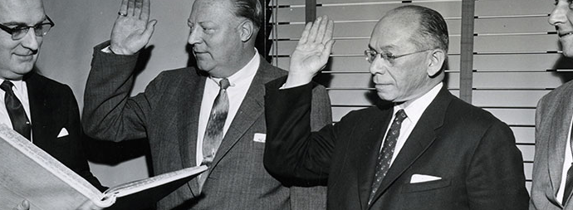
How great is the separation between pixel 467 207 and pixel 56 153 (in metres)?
1.77

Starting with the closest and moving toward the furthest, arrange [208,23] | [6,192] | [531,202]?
[6,192], [531,202], [208,23]

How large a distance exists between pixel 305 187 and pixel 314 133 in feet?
0.80

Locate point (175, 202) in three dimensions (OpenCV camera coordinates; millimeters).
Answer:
(-500, 439, 2733)

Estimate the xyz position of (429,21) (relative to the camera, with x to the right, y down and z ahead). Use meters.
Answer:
(0.57, -0.33, 2.36)

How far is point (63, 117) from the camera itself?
2788 mm

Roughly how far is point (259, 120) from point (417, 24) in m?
0.83

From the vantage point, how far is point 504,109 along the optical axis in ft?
10.5

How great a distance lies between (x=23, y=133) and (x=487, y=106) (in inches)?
90.2

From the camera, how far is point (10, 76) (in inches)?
99.7

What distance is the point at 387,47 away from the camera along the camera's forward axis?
2348 millimetres

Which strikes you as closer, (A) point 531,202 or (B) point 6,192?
(B) point 6,192

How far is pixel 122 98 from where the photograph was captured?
2.87 m

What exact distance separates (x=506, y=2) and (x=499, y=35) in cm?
17

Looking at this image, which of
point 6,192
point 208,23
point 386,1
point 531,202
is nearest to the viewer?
point 6,192

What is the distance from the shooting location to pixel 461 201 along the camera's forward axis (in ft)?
7.20

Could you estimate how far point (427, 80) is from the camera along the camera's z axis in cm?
238

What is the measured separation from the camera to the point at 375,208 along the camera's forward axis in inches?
88.1

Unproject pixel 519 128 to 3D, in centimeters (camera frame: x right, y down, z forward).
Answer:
(124, 12, 318)

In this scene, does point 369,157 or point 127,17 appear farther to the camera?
point 127,17

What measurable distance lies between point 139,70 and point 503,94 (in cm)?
208

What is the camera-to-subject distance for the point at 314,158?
8.50ft

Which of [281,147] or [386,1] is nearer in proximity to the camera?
[281,147]
